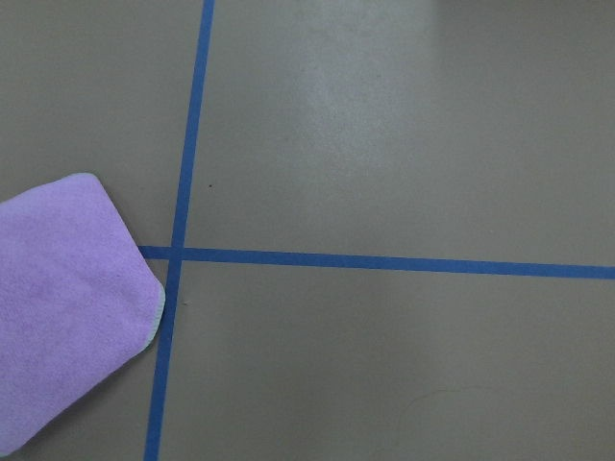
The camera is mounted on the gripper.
(1) Give me the direct distance from pixel 531,258 to pixel 233,130. (in centimetres)
Solution: Approximately 26.3 cm.
(2) What's the z-distance of pixel 87,430 from the camera? (in centimetres)
Solution: Looks like 31.6 cm.
(3) From this vantage point, how far off is pixel 166,187? (in centimetres)
Solution: I'd say 36.0 cm.
(4) Pixel 166,187 is how far from pixel 359,131? (in centimetres)
Solution: ~16.6 cm
